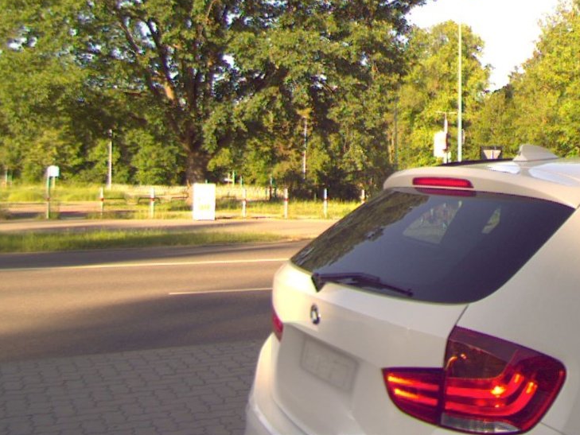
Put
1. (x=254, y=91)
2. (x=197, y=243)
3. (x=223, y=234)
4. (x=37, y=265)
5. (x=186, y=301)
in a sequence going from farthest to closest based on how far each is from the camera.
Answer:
(x=254, y=91), (x=223, y=234), (x=197, y=243), (x=37, y=265), (x=186, y=301)

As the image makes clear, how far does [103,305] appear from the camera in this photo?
8646 millimetres

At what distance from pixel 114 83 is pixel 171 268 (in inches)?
1066

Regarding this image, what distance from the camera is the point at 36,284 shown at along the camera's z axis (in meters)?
10.3

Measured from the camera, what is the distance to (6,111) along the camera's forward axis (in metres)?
31.7

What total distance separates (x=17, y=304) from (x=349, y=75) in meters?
24.7

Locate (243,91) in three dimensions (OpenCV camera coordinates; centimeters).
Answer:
(-202, -564, 3712)

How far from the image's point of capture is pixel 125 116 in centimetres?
3645

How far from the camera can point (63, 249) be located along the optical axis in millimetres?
15447

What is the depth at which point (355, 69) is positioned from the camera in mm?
36878

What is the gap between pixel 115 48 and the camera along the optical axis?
4027 cm

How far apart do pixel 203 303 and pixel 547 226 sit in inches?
272

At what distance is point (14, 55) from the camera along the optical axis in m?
33.5

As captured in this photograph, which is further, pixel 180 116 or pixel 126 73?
pixel 126 73

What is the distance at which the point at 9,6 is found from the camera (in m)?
32.7

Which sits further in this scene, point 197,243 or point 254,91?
point 254,91

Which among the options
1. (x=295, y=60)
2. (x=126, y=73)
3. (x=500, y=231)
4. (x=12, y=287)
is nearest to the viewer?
(x=500, y=231)

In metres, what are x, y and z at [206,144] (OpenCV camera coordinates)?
(-3.76, -3.33, 37.92)

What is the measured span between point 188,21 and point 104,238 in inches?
723

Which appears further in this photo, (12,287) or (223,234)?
(223,234)

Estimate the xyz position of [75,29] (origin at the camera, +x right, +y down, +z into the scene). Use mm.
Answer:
(-8291, -7161, 32734)

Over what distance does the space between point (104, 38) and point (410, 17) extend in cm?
1332

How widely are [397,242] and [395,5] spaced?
33.4 meters
